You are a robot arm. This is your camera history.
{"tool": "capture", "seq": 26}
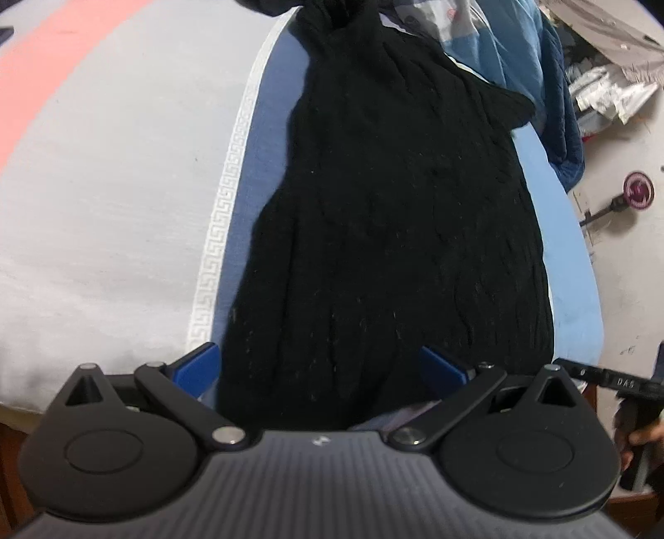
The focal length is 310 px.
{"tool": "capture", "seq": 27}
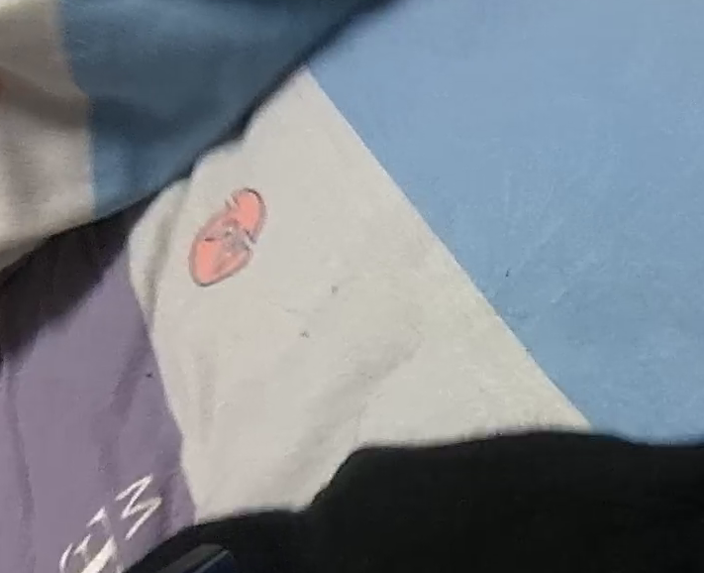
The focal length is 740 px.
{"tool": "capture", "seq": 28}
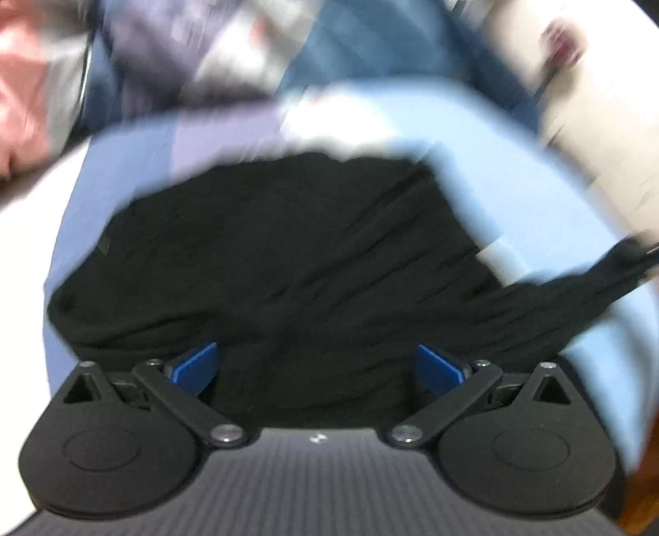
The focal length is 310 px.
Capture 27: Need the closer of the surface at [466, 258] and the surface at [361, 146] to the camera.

the surface at [466, 258]

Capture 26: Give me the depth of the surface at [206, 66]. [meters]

0.219 meters

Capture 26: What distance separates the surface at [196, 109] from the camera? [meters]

0.198 meters

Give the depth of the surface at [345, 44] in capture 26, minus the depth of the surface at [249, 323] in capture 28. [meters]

0.107 meters

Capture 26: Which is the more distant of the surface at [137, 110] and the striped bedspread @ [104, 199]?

the surface at [137, 110]

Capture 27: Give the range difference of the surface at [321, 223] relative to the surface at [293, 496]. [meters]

0.046 meters

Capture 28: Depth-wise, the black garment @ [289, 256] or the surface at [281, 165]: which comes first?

the black garment @ [289, 256]

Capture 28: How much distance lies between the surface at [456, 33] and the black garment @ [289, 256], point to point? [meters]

0.530 meters

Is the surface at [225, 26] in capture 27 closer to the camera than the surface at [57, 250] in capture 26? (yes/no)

no

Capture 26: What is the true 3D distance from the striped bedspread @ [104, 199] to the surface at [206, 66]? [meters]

0.161 meters

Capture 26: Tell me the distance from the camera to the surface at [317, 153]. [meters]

0.226 meters

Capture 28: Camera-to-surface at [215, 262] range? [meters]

0.226 meters

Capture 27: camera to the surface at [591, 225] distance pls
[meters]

0.231 meters

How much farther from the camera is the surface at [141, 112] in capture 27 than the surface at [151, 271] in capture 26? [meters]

0.171 meters

